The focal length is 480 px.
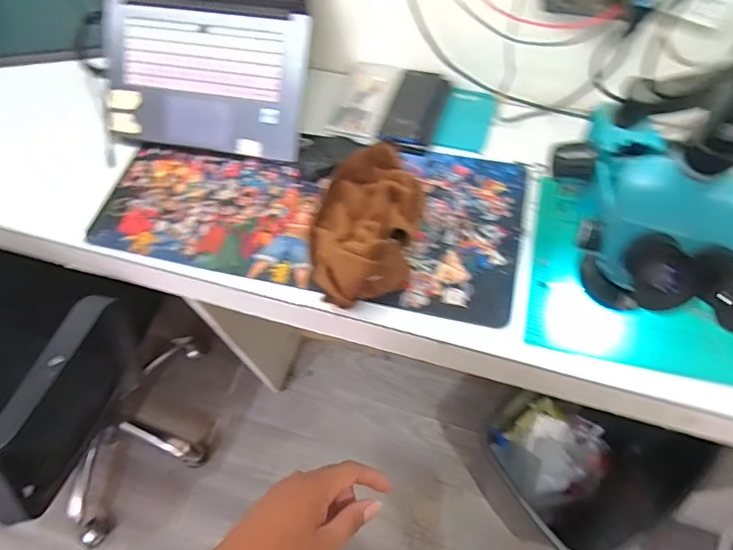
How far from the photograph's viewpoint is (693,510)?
29.98 inches

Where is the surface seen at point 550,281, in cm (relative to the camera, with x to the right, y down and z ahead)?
(26.3, 1.0, 68.8)

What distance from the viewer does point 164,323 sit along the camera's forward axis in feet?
4.996

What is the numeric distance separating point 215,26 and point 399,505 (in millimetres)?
1209

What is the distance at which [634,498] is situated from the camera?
1.129 m

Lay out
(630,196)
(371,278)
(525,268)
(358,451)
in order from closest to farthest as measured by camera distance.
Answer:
1. (630,196)
2. (371,278)
3. (525,268)
4. (358,451)

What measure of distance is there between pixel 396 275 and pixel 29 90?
898 millimetres

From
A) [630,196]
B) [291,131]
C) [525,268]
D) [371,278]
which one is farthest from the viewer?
[291,131]

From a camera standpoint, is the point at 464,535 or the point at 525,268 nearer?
the point at 525,268

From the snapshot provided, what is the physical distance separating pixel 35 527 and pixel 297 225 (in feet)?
3.994

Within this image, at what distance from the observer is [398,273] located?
661mm

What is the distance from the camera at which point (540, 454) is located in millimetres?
1275

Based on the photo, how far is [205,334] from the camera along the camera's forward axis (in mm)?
1529

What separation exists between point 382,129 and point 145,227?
0.423m

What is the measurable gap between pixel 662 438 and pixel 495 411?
382 millimetres

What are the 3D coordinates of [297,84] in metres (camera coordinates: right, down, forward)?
(-0.112, -0.308, 0.780)

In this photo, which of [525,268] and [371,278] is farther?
[525,268]

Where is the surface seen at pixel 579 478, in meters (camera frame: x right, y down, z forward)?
(0.532, 0.510, 1.208)

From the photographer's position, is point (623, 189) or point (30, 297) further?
point (30, 297)

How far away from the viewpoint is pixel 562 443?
4.178 feet

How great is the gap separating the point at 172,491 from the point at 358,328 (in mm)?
900

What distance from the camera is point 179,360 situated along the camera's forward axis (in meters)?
1.456

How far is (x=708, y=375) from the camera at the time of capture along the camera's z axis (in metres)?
0.629
